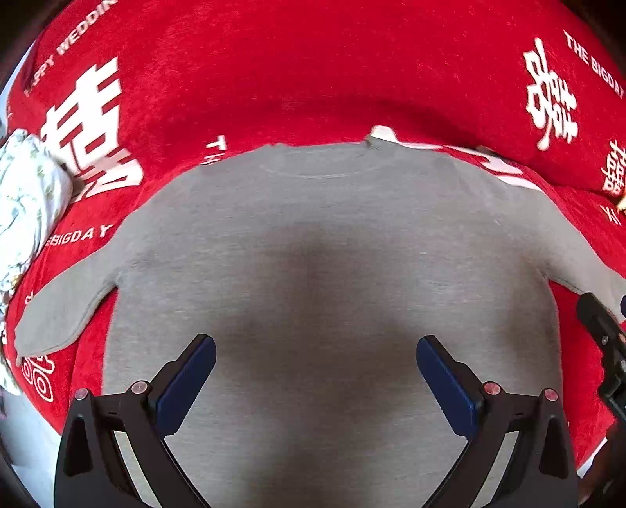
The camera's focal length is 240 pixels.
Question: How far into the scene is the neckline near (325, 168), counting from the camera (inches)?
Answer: about 9.9 inches

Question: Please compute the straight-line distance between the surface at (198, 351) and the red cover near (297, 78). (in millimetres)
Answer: about 298 millimetres

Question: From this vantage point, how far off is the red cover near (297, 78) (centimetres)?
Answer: about 22.6 centimetres

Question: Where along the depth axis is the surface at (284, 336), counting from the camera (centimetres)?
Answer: about 15.4 centimetres

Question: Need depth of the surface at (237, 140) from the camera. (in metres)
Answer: about 0.318 metres

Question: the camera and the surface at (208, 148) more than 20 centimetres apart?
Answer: yes

